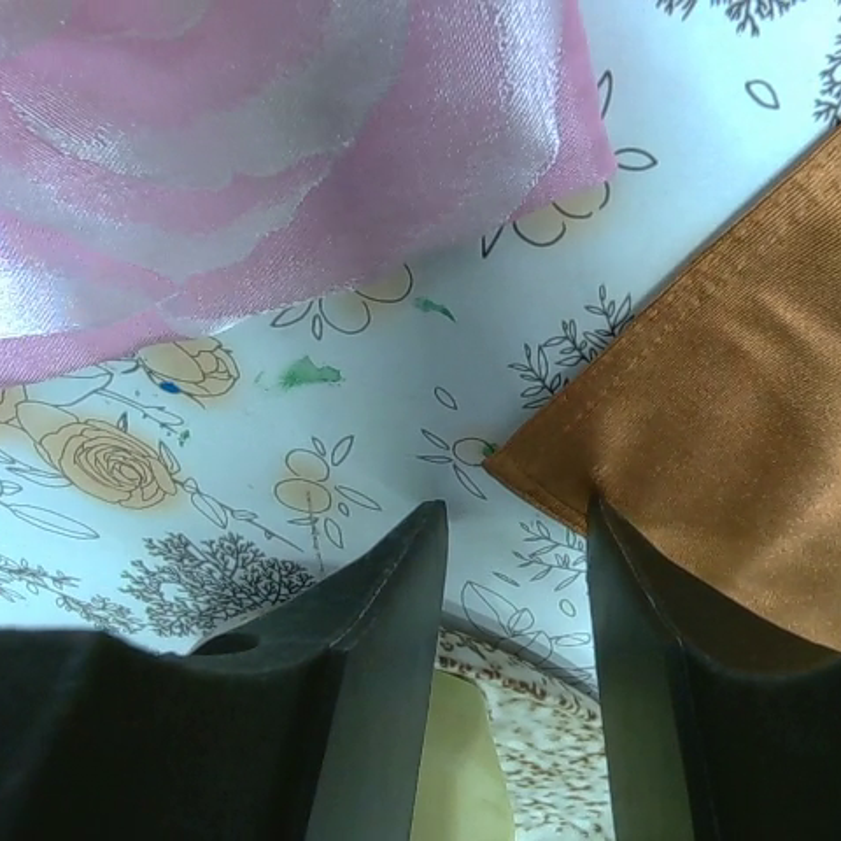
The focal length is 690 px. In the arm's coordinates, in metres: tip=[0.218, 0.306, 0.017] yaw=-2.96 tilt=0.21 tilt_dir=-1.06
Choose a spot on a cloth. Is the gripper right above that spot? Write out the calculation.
Cloth: pixel (833, 424)
Going straight down, the gripper lands at: (515, 506)
Offset right in the image ~ 0.061 m
Offset up in the image ~ 0.026 m
Image right, in the arm's axes = (cos(yaw), sin(yaw)) = (cos(-2.96), sin(-2.96)) = (-0.984, -0.181)
Image up, in the arm's axes = (-sin(yaw), cos(yaw)) = (0.181, -0.984)
Move = offset right * image right + offset up * image up = 0.061 * (-0.984, -0.181) + 0.026 * (0.181, -0.984) = (-0.055, -0.037) m
New position = tip + move = (0.218, 0.306) + (-0.055, -0.037) = (0.163, 0.269) m
Length of the move = sqrt((-0.055)**2 + (-0.037)**2) = 0.066 m
Lined up (within 0.02 m)? 0.066 >= 0.02, so no
